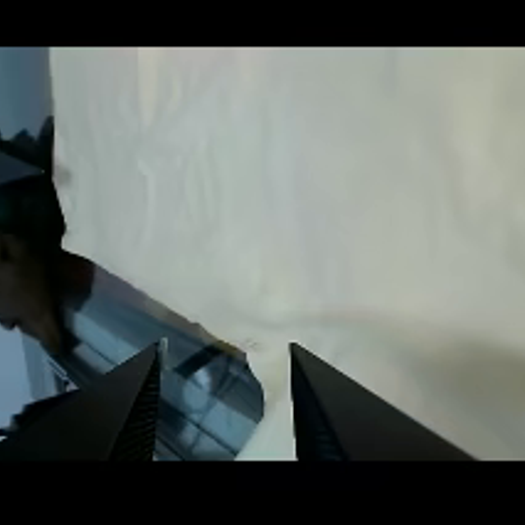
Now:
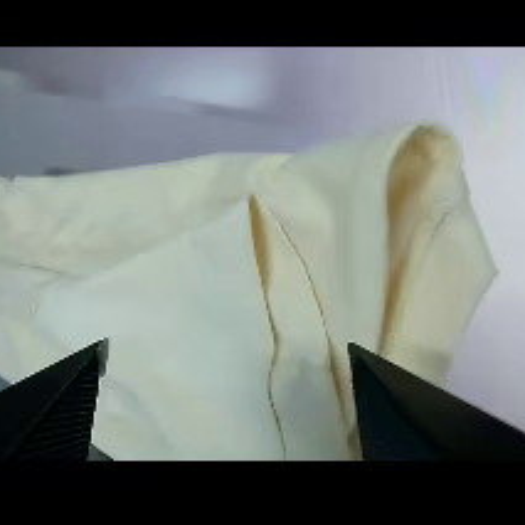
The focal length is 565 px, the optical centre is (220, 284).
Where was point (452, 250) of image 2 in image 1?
out of view
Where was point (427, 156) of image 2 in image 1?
out of view
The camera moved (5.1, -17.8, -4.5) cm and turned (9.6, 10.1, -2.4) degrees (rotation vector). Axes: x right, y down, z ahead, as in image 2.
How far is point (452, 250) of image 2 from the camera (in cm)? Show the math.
Match in image 1: out of view, so can't triangulate
Estimated depth: about 20.8 cm
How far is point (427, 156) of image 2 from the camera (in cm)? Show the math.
Match in image 1: out of view, so can't triangulate
Estimated depth: about 21.3 cm
